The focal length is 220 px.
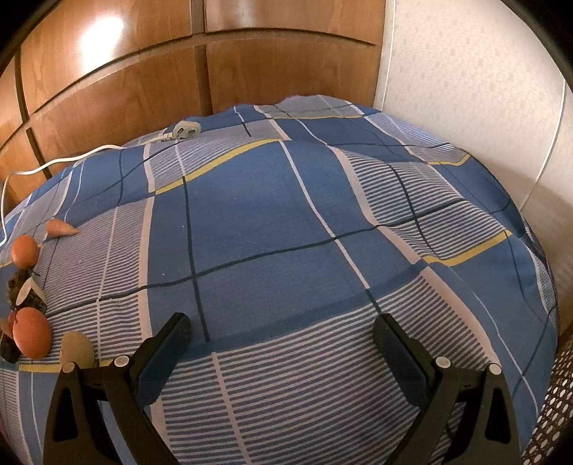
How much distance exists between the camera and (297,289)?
12.0 cm

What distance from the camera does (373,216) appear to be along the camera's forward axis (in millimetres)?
159

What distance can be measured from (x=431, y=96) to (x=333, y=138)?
272mm

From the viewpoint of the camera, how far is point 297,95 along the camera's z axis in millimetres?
356

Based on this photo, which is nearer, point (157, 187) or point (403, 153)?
point (157, 187)

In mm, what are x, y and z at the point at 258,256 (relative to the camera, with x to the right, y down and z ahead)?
(-15, 4, 135)

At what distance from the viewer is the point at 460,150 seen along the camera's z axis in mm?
254

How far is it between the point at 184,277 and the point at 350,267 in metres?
0.101

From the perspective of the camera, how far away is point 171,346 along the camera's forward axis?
8.0 centimetres

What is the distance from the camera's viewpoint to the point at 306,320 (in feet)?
0.357

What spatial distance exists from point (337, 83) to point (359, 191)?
368 millimetres

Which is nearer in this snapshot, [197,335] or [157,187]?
[197,335]

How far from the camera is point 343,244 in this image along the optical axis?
141 millimetres

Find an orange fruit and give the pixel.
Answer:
(31, 338)

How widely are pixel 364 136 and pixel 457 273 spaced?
22.7 centimetres

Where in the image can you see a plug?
[184, 131]

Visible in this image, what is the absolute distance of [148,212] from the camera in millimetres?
161

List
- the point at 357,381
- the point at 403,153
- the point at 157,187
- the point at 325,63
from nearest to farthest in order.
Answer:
the point at 357,381, the point at 157,187, the point at 403,153, the point at 325,63

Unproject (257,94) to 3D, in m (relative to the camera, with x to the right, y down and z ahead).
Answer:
(-0.046, -0.289, 0.333)
